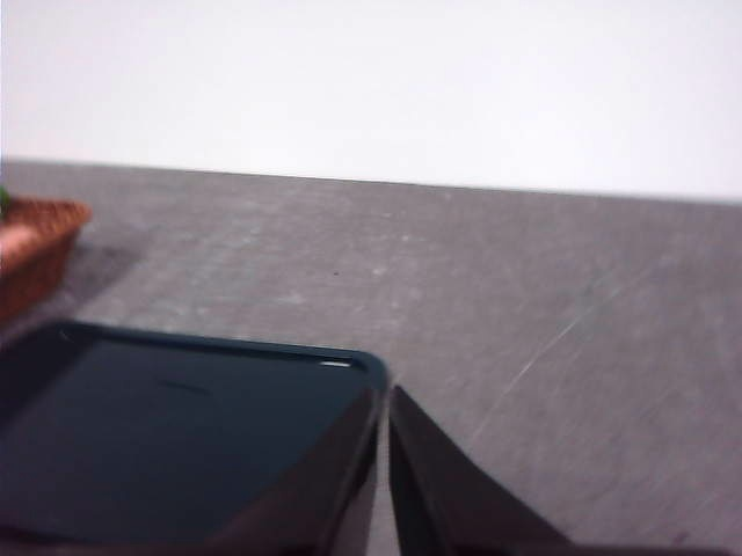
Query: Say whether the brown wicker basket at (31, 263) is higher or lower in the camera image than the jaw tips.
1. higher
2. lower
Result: 1.
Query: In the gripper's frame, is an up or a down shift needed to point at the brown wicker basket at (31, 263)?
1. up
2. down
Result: 2.
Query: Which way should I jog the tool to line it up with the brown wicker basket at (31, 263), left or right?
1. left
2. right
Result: 1.
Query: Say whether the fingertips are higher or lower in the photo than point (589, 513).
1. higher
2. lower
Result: 1.
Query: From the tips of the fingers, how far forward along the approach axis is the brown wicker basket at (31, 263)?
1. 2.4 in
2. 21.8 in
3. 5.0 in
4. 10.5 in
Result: 4.
